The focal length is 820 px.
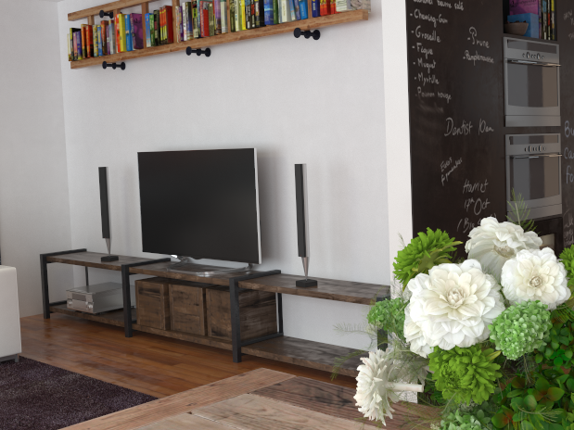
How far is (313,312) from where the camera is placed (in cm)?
497

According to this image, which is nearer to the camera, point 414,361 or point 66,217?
point 414,361

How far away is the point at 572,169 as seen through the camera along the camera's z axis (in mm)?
4715

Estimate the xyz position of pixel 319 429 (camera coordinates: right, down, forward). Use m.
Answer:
(0.06, 0.40, 1.56)

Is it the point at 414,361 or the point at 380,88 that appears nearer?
the point at 414,361

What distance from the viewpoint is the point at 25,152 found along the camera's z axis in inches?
263

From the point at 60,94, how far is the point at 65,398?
3237 mm

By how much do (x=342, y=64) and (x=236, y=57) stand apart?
918mm

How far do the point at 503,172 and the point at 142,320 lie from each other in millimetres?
2750

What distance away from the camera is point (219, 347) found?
5.34m

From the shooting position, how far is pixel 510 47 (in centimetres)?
419

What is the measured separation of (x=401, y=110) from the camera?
145 inches

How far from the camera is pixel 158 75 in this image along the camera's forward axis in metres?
5.91

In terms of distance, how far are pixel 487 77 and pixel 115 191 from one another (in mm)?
3355

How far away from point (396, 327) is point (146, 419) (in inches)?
32.7

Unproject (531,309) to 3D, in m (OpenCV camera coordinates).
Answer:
(0.25, 0.10, 0.83)

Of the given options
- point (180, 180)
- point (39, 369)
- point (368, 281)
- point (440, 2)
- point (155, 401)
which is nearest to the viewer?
point (155, 401)

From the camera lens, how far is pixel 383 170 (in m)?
4.48

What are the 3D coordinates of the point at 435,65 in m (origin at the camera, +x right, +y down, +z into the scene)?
(0.69, -0.69, 3.76)

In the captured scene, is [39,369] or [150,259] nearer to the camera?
[39,369]

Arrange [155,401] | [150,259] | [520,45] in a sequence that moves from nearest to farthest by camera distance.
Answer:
[155,401] → [520,45] → [150,259]

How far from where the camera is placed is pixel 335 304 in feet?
15.9

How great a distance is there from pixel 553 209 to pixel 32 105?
421cm
